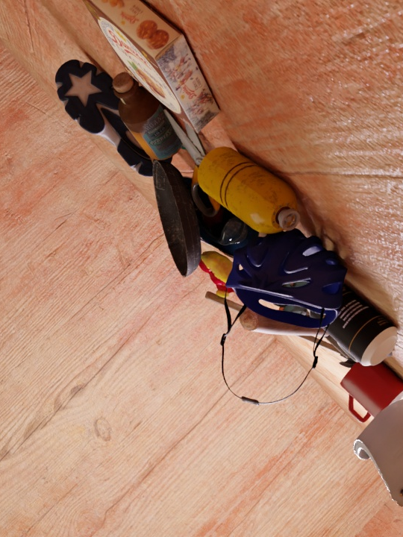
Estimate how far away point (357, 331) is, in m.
0.958
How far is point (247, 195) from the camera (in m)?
0.823
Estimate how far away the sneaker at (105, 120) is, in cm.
133.0
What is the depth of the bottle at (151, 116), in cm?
104.7
